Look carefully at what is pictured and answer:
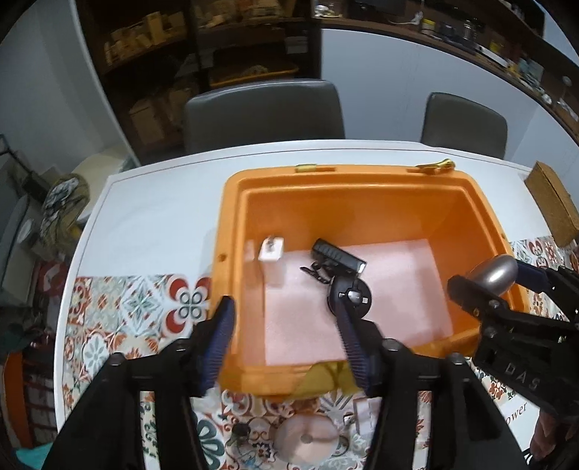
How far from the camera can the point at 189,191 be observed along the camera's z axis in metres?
0.42

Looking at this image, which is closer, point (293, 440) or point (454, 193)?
point (293, 440)

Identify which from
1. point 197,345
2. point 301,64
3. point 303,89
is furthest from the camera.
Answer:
point 301,64

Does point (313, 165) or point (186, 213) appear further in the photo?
point (186, 213)

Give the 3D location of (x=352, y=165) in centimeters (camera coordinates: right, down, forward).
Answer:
(6.4, -7.1, 22.3)

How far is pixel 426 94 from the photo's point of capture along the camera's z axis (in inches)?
28.53

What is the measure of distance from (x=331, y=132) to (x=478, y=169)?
419 mm

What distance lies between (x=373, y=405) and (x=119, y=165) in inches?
52.49

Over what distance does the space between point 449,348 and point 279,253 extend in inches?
7.92

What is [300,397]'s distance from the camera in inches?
4.65

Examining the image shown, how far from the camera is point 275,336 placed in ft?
0.85

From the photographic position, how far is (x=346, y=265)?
0.28 metres

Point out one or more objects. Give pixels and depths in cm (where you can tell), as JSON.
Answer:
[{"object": "white charger", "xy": [271, 251], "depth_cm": 26.9}, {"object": "round pink disc", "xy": [307, 436], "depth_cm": 17.5}, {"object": "round mount", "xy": [357, 297]}, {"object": "patterned mat", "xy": [134, 310], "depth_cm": 28.9}, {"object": "orange bin", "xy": [363, 182], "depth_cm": 22.6}]

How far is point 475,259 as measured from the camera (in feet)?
0.69

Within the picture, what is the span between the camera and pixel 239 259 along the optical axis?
184mm

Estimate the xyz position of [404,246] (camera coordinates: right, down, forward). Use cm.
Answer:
(17.2, 1.6, 31.7)

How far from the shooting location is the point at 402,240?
12.53 inches

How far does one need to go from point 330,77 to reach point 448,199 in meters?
0.67
